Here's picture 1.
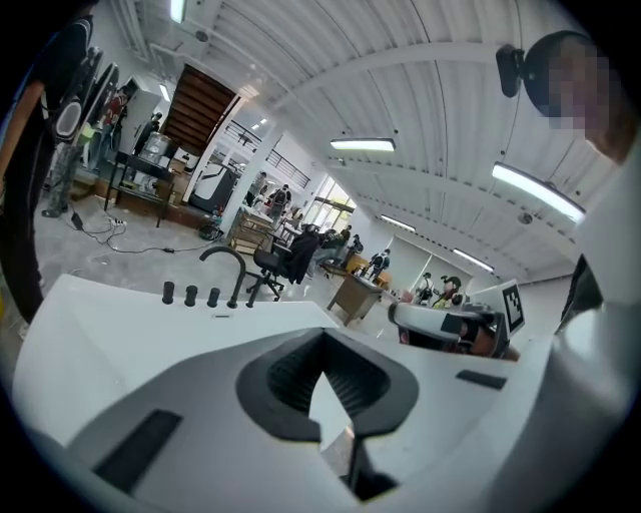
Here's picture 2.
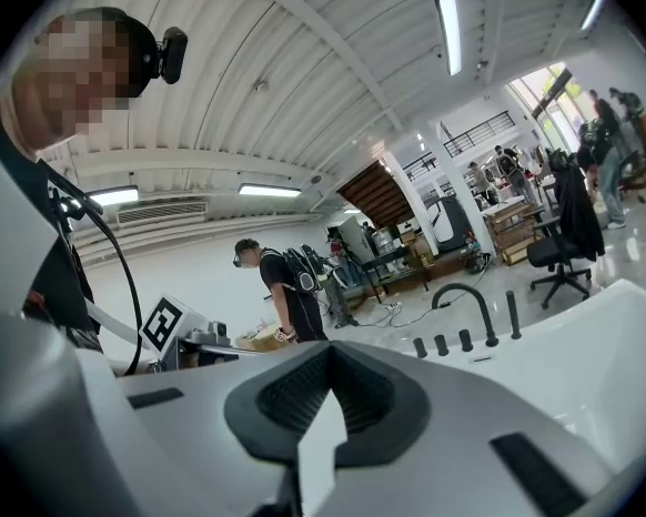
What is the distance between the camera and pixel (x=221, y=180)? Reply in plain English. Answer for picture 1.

The picture puts pixel (x=221, y=180) at a depth of 2.50 m.

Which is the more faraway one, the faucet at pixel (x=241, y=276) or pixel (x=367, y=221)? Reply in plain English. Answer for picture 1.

Between the faucet at pixel (x=241, y=276) and pixel (x=367, y=221), the object deeper in the scene is pixel (x=367, y=221).

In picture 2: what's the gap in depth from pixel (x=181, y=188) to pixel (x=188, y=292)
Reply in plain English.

Relative to pixel (x=181, y=188), pixel (x=188, y=292) is further back by 0.56 m.

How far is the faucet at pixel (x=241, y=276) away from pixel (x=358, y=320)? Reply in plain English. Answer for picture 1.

distance from the faucet at pixel (x=241, y=276) to pixel (x=358, y=320) is roughly 2.52 m

